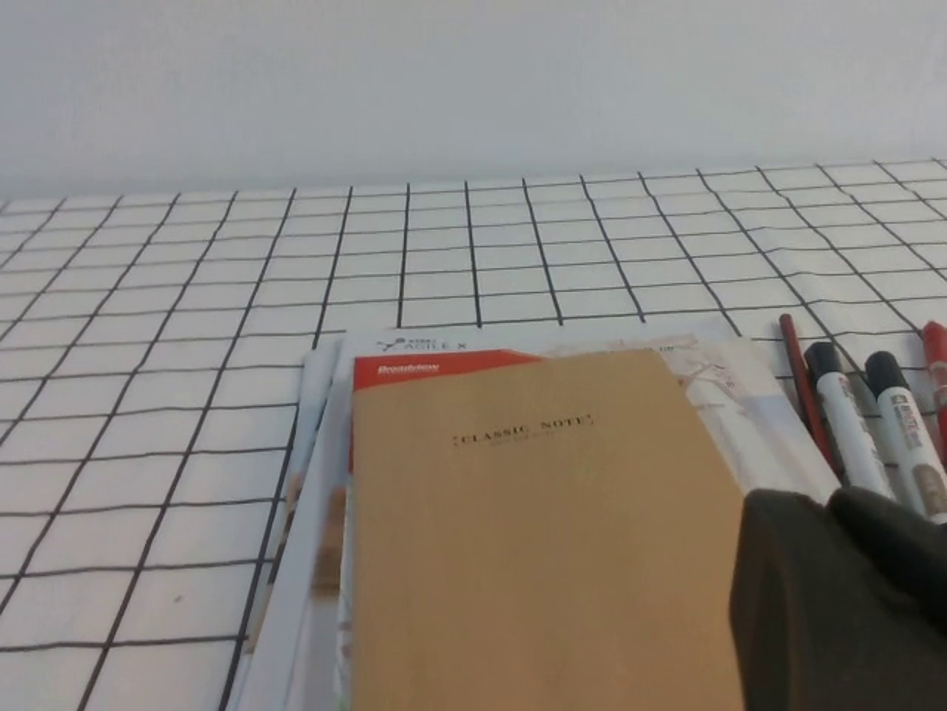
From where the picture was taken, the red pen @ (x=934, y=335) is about 47.3 centimetres away.
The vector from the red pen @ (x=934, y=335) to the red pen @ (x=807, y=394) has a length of 9.5 centimetres.
